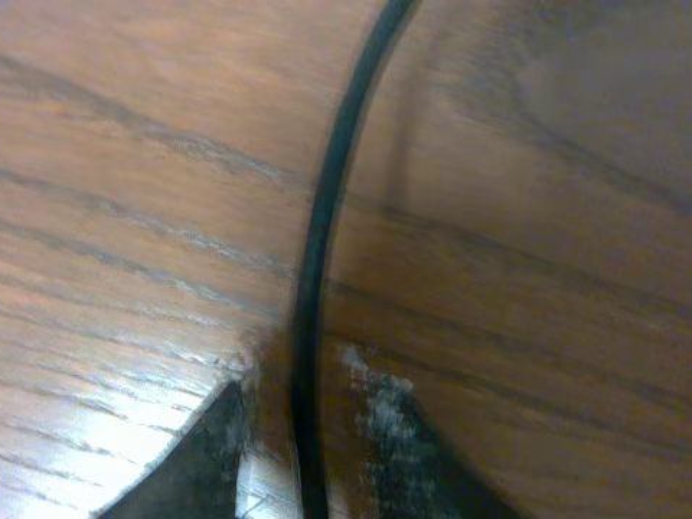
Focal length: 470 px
distance from camera to the spot at (123, 300) (mm) ... 102
the spot at (189, 290) camera range (mm) ... 103
depth to the spot at (659, 30) (mm) ... 104
the spot at (555, 43) depth (mm) ... 104
the spot at (273, 154) depth (from camera) (mm) ... 103
the spot at (199, 287) z-depth (mm) ... 103
d(the spot at (332, 492), the spot at (555, 43)) (mm) ... 108
viewer distance to the spot at (332, 492) (mm) ... 102
